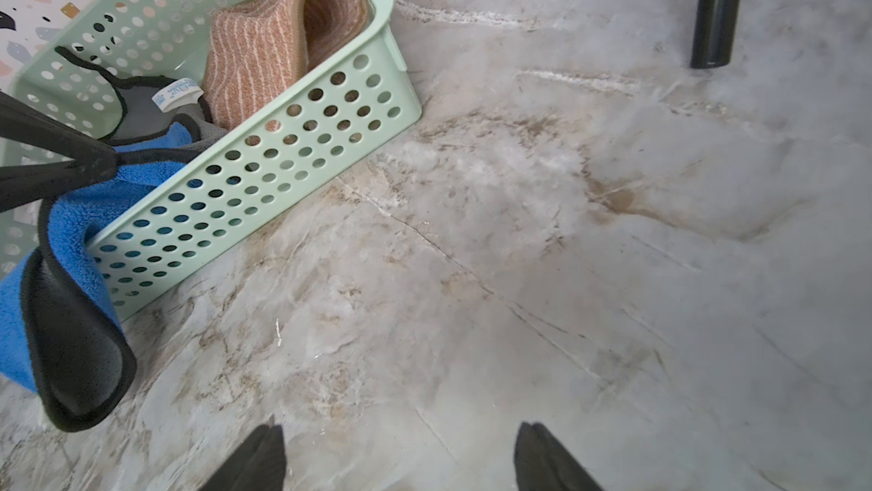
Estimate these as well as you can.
How far forward, along the gripper's axis, is the mint-green perforated basket @ <281, 158> from the tips of the jaws?
Answer:
15.9 centimeters
Move the end effector until it points at the orange striped cloth @ <257, 50> — how far in each direction, sideways and vertical?
Answer:
left: 11.8 centimeters and up: 7.6 centimeters
Is the gap between the fingertips and the blue dishcloth @ <74, 221> smaller than 10 centimeters? (Y/N)
Answer:
N
In the image from the wrist camera, what shift lines the gripper up on the mint-green perforated basket @ <281, 158>?
Answer:
left: 7.6 centimeters and up: 2.3 centimeters
Along the approach direction, how far must the gripper still advance to reach the orange striped cloth @ <257, 50>?
Answer:
26.4 centimeters
